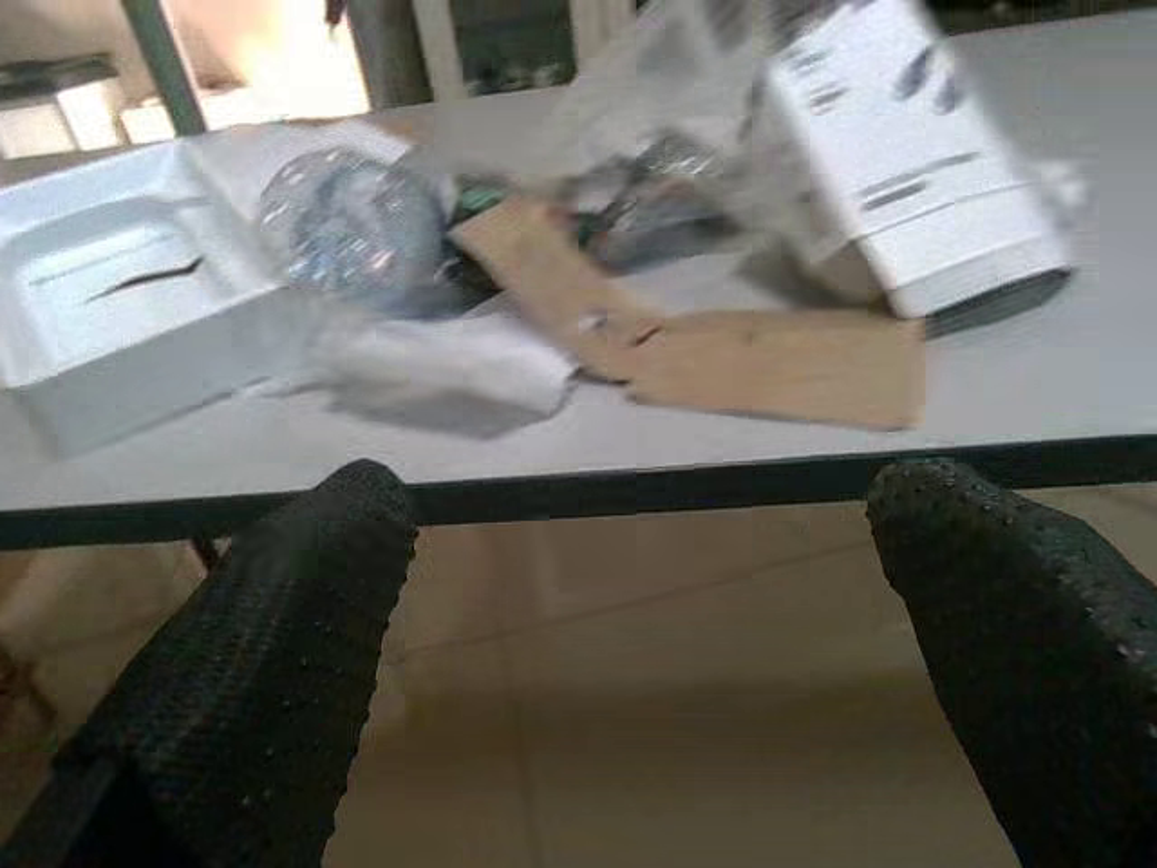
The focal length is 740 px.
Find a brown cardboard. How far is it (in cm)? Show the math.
Pixel: (722, 344)
Endpoints: (484, 268), (922, 406)
Size in the image = √((922 − 484)² + (406 − 268)²) = 459 px
Physical size ≈ 14.1 cm
Distance from the camera = focal length × physical size / size in the image = 740 × 14.1 / 459 = 22.7 cm
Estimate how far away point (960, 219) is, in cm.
23.8
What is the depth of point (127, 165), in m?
0.34
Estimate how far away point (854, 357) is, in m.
0.23
